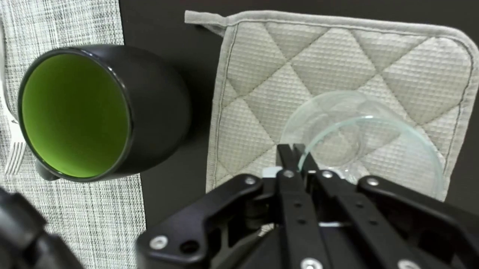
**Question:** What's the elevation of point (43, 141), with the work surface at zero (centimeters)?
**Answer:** Its height is 10.0 centimeters.

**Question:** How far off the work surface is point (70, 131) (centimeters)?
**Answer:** It's 7.8 centimeters up.

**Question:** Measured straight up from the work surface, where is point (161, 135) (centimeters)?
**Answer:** It's 7.6 centimeters up.

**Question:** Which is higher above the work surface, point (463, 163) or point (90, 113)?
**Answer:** Point (90, 113) is higher.

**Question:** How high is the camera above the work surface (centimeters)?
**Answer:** It's 25.4 centimeters up.

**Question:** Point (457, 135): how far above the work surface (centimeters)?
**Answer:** It's 0.0 centimeters up.

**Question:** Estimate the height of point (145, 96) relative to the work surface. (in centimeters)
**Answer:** It's 9.0 centimeters up.

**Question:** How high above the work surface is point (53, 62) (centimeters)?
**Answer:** Its height is 10.1 centimeters.

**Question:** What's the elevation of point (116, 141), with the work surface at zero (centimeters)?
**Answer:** It's 3.8 centimeters up.

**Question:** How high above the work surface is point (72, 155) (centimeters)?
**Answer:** Its height is 8.9 centimeters.

